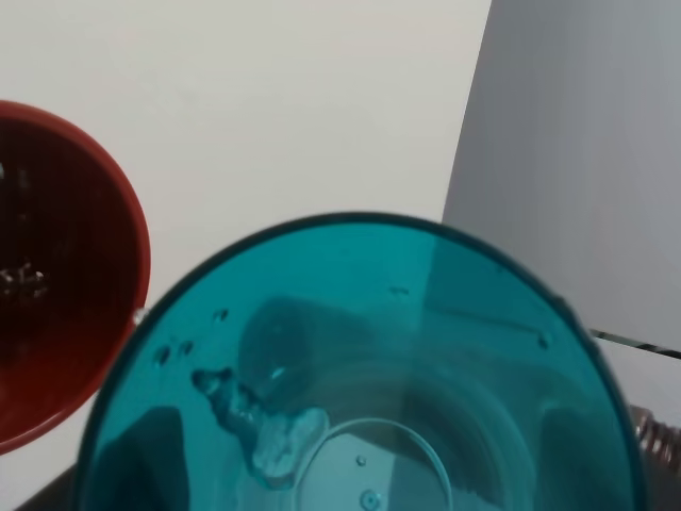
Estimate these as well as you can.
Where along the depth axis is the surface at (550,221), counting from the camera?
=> 582 millimeters
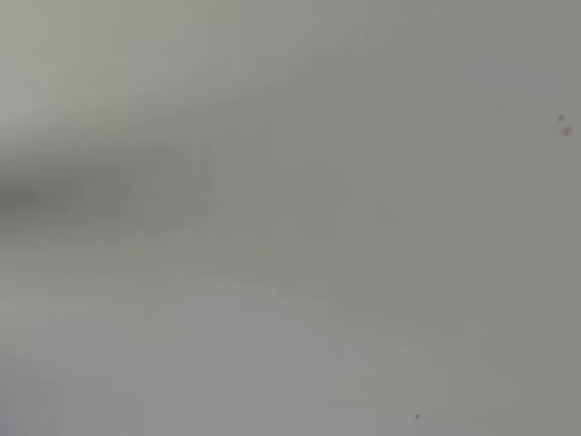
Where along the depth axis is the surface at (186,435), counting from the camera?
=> 403 millimeters
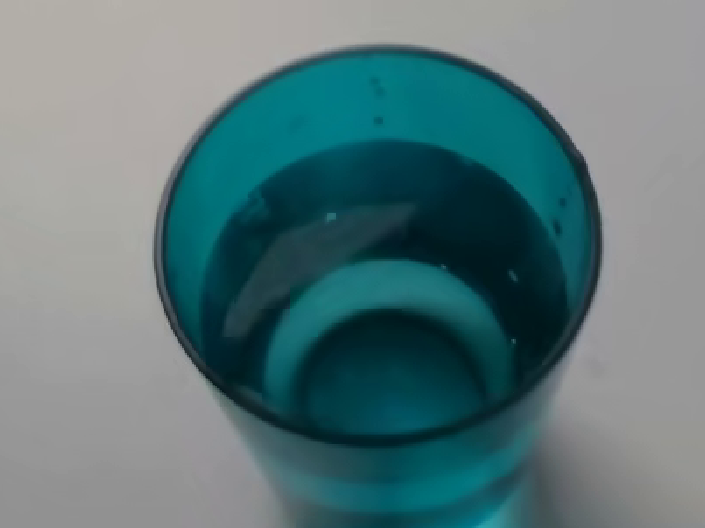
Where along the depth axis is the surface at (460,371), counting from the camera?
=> 242 millimeters
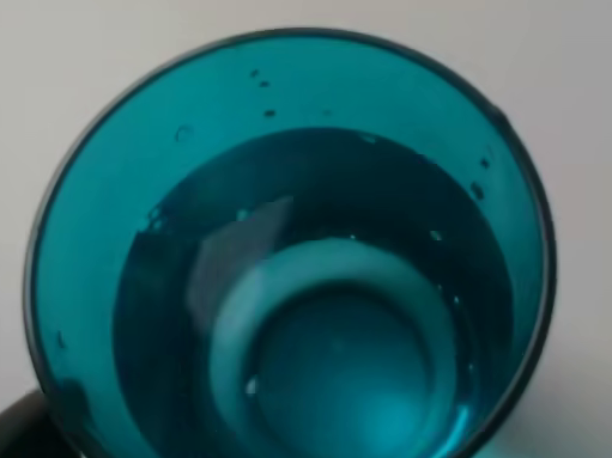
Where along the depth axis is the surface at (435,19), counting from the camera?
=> 209 millimeters
